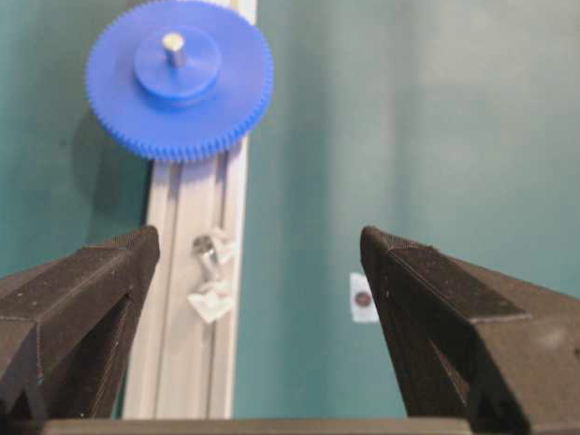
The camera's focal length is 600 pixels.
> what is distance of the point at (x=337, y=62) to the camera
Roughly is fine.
44 cm.
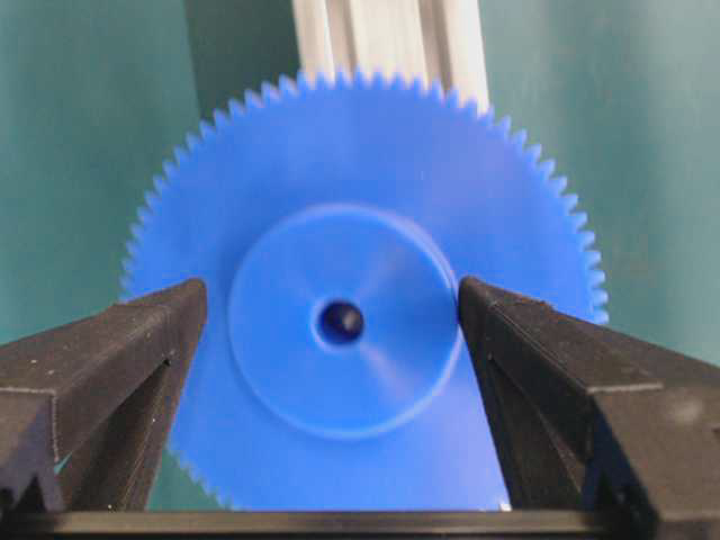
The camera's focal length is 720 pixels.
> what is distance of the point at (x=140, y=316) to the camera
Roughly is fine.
13 cm.
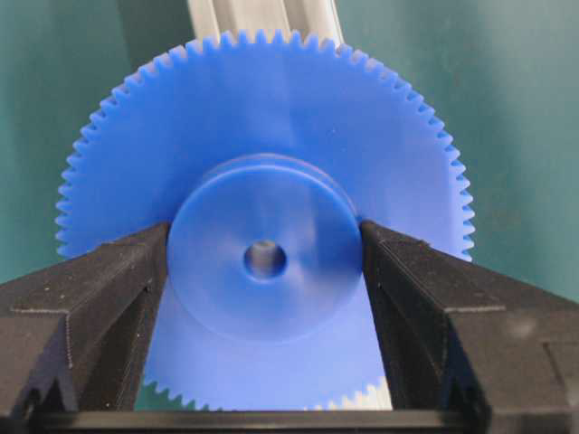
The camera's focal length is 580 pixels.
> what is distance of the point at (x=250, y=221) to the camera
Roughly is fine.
16 cm.
